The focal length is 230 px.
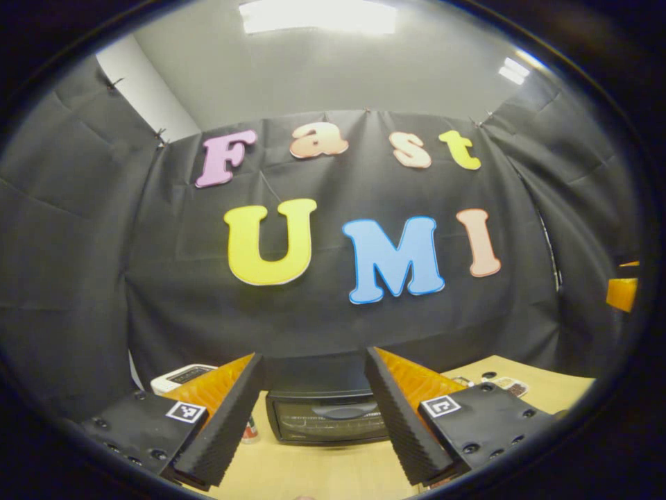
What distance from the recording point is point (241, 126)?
1.018 m

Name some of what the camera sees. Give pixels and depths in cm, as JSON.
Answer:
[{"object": "black electric oven", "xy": [324, 416], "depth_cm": 30.8}]

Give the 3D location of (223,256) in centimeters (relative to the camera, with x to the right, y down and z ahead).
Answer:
(-40.3, 2.7, 75.0)

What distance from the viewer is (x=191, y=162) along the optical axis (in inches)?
36.11

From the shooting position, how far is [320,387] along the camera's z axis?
2.082 ft

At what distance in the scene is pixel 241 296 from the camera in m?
0.713

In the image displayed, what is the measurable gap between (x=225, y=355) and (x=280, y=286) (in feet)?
1.201

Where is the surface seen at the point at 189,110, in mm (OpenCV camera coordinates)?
(-1755, -2081, 1858)

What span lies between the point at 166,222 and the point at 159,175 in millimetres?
389

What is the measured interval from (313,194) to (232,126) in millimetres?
783

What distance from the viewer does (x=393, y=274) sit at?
75.2cm

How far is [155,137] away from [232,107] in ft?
4.956

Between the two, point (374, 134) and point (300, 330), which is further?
point (374, 134)

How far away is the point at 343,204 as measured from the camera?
83.8 centimetres

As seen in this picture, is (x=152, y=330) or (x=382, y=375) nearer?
(x=382, y=375)

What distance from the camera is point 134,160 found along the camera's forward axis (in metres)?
0.750

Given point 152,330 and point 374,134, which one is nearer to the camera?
point 152,330

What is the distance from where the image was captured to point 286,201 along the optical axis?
820mm
